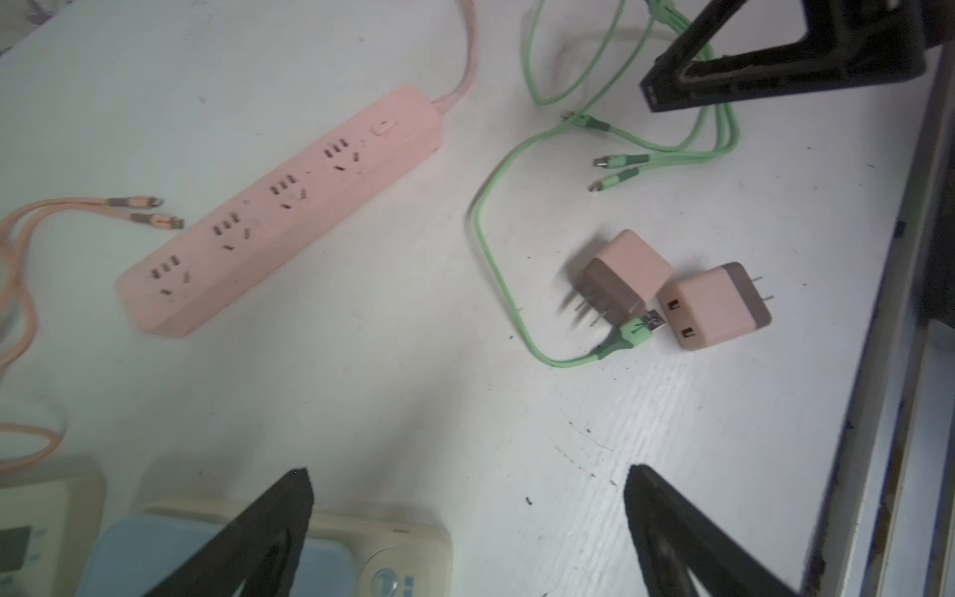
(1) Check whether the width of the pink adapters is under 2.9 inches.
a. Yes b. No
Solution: a.
